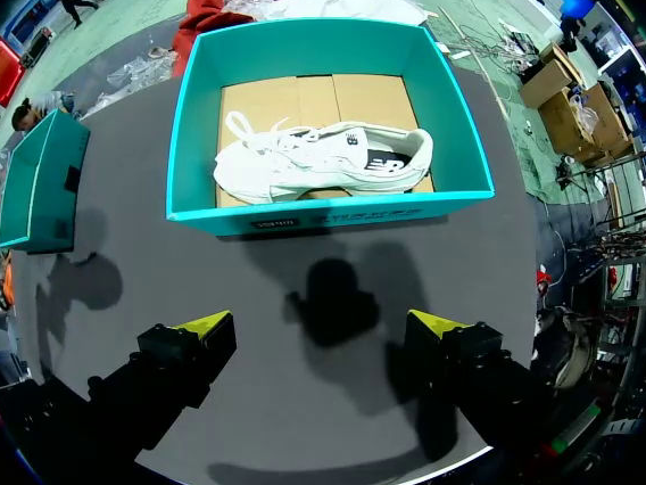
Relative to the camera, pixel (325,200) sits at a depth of 21.8 centimetres.
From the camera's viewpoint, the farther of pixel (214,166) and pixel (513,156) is pixel (513,156).
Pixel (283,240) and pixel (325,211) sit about 13.4 centimetres from each other.
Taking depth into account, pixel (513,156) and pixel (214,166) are 61.3 centimetres apart.
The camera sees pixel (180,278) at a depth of 33.7 centimetres.
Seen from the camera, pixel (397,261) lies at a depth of 35.9 centimetres.
